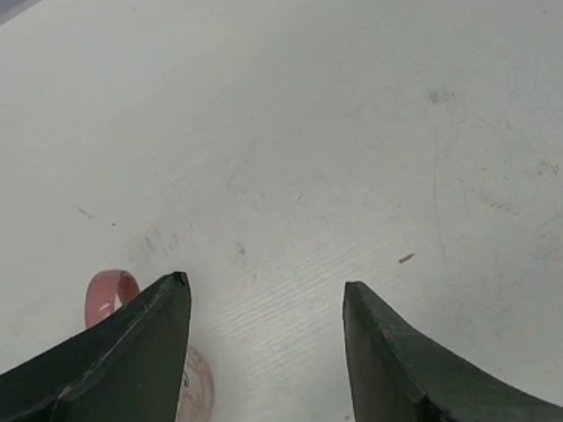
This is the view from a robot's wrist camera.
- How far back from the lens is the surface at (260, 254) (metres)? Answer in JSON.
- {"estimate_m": 0.451}
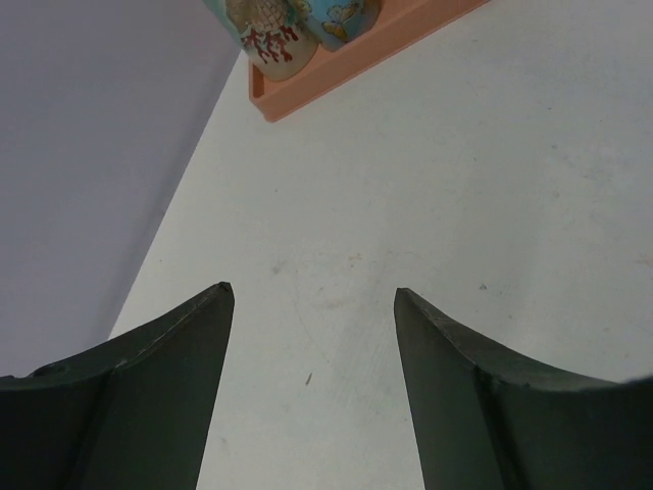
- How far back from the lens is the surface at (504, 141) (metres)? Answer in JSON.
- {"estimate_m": 0.355}
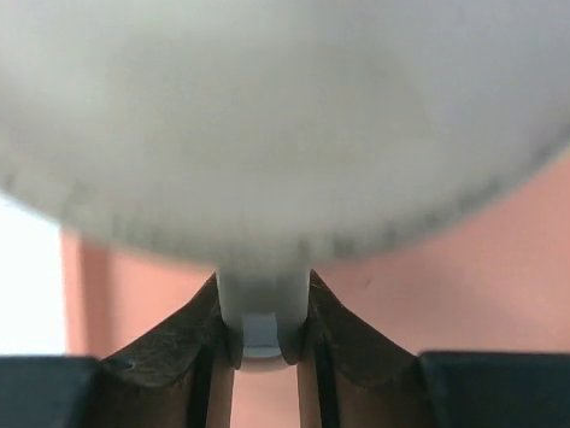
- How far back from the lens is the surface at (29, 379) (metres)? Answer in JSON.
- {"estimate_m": 0.032}
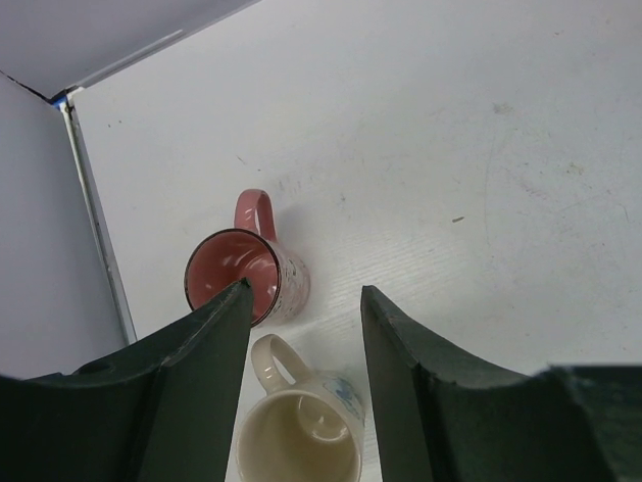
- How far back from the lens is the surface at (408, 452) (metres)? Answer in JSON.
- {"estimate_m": 0.072}
